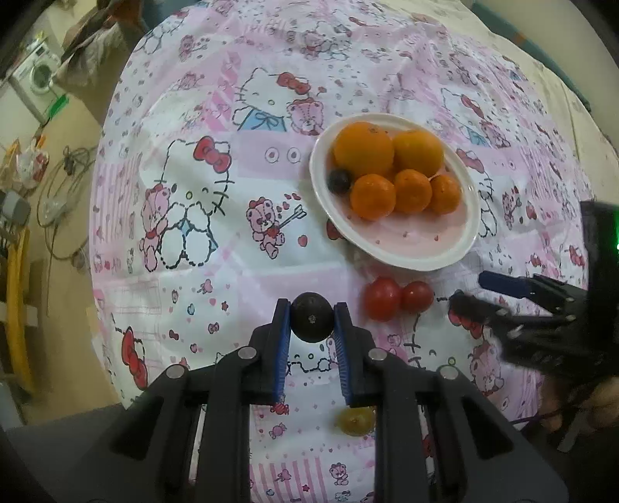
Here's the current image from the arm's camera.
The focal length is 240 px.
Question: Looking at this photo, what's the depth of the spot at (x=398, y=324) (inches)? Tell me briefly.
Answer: About 7.9 inches.

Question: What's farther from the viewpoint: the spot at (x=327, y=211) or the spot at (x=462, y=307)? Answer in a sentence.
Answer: The spot at (x=327, y=211) is the more distant one.

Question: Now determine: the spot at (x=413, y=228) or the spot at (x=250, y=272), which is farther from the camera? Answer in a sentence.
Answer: The spot at (x=413, y=228) sits farther back.

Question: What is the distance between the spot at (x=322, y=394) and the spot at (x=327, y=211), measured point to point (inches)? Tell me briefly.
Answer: approx 6.0 inches

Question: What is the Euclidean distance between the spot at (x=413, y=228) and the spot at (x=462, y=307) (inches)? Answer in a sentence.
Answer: It comes to 4.1 inches.

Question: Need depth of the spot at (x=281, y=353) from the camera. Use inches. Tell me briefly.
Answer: Around 3.2 inches.

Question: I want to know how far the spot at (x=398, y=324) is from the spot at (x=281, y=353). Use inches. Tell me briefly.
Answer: Just about 6.0 inches.

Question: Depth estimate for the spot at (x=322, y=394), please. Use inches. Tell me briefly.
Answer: 6.6 inches from the camera.

